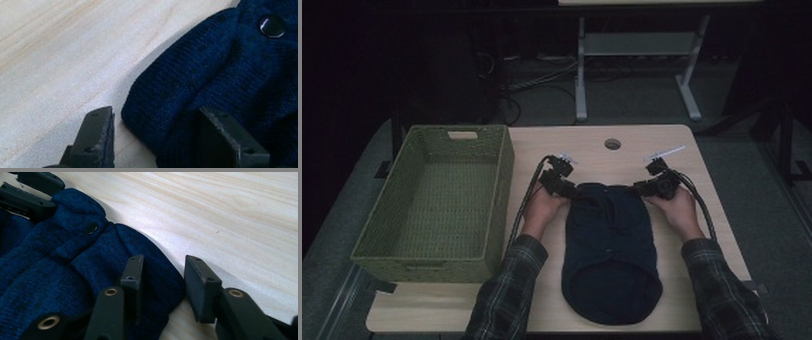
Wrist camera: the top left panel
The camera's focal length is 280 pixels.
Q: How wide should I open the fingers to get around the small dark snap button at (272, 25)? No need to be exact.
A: 1 cm
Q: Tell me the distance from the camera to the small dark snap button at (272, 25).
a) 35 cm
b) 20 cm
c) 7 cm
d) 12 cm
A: d) 12 cm
